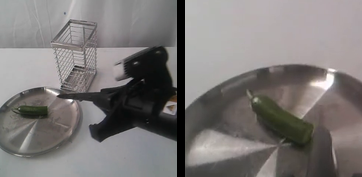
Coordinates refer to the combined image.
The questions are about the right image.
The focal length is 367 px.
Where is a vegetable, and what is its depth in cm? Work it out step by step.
Pixel: (278, 118)
Edges: (270, 128), (282, 108)
Apparent span = sqrt((282 - 270)^2 + (128 - 108)^2) = 23 px
Real span: about 2.8 cm
Depth = focal length * real span / apparent span = 367 * 2.8 / 23 = 44.7 cm
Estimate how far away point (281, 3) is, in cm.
68.1
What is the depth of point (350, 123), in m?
0.43
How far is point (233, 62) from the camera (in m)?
0.55
